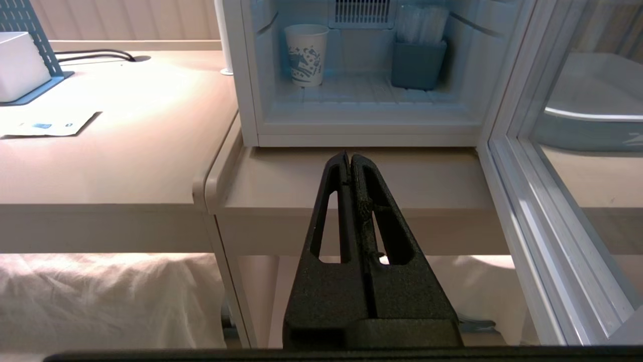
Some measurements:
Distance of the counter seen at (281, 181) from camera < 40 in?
yes
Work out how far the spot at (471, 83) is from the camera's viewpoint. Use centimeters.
47.8 cm
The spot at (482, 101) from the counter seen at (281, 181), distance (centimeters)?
30.1 cm
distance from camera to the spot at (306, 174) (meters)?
0.455 m
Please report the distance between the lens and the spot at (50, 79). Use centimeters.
73.9 cm
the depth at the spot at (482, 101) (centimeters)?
45.6 cm
